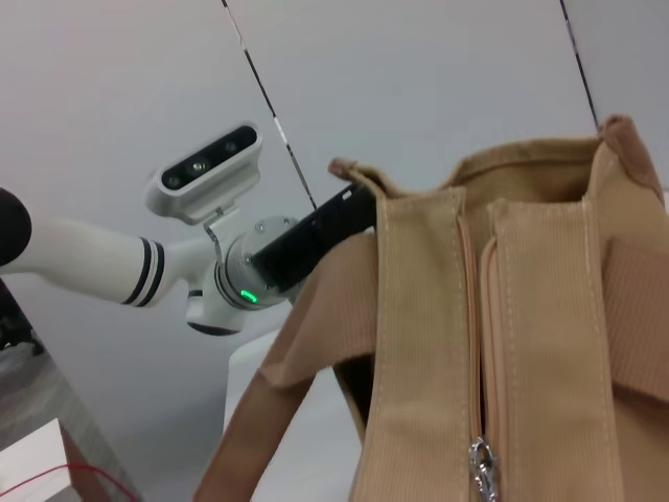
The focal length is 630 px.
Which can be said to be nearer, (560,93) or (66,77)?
(66,77)

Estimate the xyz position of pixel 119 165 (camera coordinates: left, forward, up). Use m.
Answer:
(0.277, 0.795, 0.108)

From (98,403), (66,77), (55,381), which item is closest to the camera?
(66,77)

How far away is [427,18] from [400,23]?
0.035m

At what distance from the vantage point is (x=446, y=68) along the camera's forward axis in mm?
840

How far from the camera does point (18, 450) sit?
1403 mm

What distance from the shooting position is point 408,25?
32.02 inches

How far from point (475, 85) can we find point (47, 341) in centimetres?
65.8

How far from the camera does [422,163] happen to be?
87.3 cm

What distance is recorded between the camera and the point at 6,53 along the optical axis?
73.2cm

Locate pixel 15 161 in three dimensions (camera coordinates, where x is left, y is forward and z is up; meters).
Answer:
(0.393, 0.770, 0.109)

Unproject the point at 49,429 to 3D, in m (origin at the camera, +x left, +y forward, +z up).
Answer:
(0.658, 1.441, -0.399)

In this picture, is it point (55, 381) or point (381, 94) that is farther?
point (55, 381)

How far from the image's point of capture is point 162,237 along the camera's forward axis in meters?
0.831

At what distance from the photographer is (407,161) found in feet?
2.848

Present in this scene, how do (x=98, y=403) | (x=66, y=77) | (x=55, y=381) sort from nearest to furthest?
1. (x=66, y=77)
2. (x=98, y=403)
3. (x=55, y=381)

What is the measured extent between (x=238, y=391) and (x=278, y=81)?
0.387 meters

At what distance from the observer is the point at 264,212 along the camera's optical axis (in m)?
0.851

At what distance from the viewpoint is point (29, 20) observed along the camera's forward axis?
0.727m

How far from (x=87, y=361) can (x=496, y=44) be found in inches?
27.05

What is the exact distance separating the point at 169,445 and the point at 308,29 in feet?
1.970

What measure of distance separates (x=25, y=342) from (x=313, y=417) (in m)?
4.193
